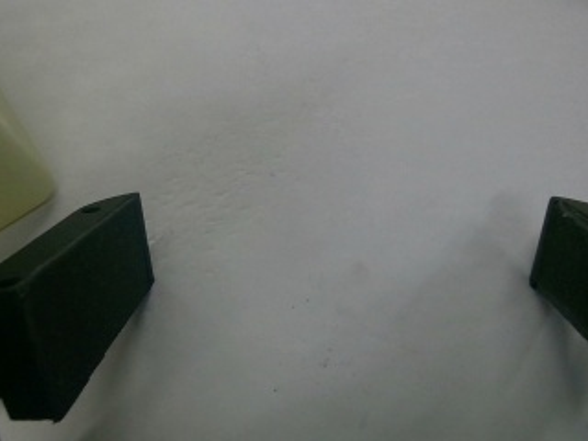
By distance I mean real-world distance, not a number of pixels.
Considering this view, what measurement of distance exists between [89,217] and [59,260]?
0.048 feet

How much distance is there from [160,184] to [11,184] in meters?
0.033

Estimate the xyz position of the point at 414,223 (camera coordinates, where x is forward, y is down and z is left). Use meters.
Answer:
(0.103, 0.001, -0.032)

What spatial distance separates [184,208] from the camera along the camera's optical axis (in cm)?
10.7

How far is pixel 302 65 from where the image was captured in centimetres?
12.6

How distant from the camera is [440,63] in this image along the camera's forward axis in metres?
0.125

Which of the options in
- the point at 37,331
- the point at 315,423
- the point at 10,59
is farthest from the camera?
the point at 10,59

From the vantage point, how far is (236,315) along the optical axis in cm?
9.5

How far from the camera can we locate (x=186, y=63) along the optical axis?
0.417 feet

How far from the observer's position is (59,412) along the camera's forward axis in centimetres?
6.3

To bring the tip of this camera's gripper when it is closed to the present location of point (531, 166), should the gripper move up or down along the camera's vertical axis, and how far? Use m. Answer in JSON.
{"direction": "up", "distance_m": 0.017}

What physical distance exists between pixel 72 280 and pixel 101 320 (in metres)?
0.011

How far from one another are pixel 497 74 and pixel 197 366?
0.122 metres

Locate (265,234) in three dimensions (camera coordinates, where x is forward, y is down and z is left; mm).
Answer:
(103, 4, 7)

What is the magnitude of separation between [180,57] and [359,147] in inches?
2.53

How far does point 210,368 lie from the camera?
3.55 inches

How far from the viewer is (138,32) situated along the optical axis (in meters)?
0.133

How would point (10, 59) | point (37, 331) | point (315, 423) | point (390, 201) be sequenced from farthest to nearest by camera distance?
1. point (10, 59)
2. point (390, 201)
3. point (315, 423)
4. point (37, 331)

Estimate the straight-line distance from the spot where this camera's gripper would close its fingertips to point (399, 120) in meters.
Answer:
0.035

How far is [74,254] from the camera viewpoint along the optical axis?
0.218 feet

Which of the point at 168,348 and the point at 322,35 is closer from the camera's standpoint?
the point at 168,348

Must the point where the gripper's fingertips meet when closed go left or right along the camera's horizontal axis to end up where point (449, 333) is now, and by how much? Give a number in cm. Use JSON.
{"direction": "right", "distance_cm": 2.0}

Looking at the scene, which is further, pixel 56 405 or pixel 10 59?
pixel 10 59

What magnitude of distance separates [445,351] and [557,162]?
65mm

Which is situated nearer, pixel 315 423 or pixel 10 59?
pixel 315 423

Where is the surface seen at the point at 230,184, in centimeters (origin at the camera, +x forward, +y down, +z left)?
(10.9, -1.0, 1.7)

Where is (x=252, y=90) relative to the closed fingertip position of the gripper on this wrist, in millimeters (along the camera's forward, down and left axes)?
(11, -41, 29)
